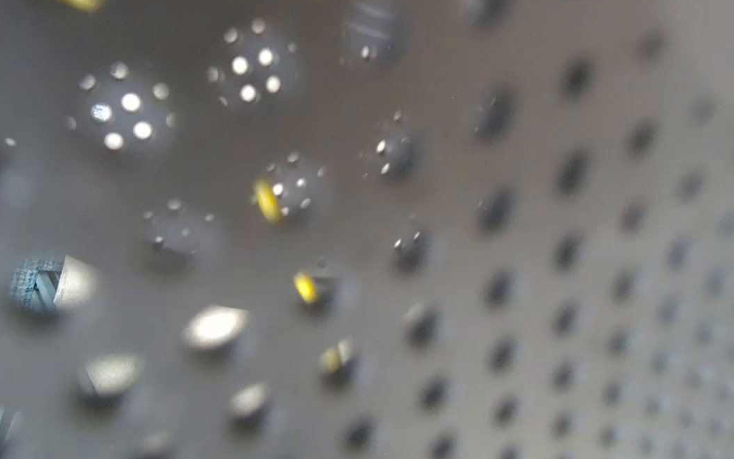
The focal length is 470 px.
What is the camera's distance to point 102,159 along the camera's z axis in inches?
1.01

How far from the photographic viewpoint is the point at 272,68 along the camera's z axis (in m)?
0.028

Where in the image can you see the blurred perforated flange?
(546, 288)

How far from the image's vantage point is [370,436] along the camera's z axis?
0.042 meters

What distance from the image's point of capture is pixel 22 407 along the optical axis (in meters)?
0.029
